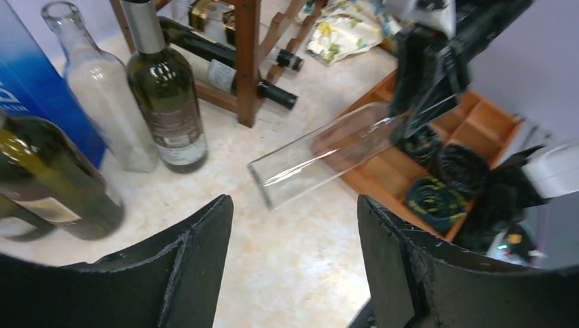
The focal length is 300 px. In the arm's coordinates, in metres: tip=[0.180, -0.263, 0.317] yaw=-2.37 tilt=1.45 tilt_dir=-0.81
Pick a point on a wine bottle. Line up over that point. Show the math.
Wine bottle: at (51, 181)
Where the gripper would land: (266, 298)
Gap right in the image ≈ -0.219 m
Gap up in the image ≈ 0.073 m
Image right, in the arm's axes = (cos(yaw), sin(yaw)) = (cos(-2.37), sin(-2.37)) = (-0.717, -0.697)
Image up, in the arm's axes = (-sin(yaw), cos(yaw)) = (0.697, -0.717)
Move = gap right · image right + gap up · image up = -0.219 · (-0.717, -0.697) + 0.073 · (0.697, -0.717) = (0.208, 0.100) m
Target = tip + move = (0.180, -0.263) + (0.208, 0.100) = (0.388, -0.163) m
Length of the move = √(0.208² + 0.100²) = 0.231 m
Lined up before the move (within 0.02 m)? 0.231 ≥ 0.02, so no
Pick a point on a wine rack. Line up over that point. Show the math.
Wine rack: at (252, 51)
Where the gripper would land: (266, 298)
Gap right in the image ≈ -0.042 m
Gap up in the image ≈ 0.278 m
Image right, in the arm's axes = (cos(yaw), sin(yaw)) = (cos(-2.37), sin(-2.37)) = (-0.717, -0.697)
Image up, in the arm's axes = (-sin(yaw), cos(yaw)) = (0.697, -0.717)
Move = gap right · image right + gap up · image up = -0.042 · (-0.717, -0.697) + 0.278 · (0.697, -0.717) = (0.224, -0.170) m
Target = tip + move = (0.180, -0.263) + (0.224, -0.170) = (0.404, -0.433) m
Length of the move = √(0.224² + (-0.170)²) = 0.281 m
Lined up before the move (within 0.02 m)? 0.281 ≥ 0.02, so no
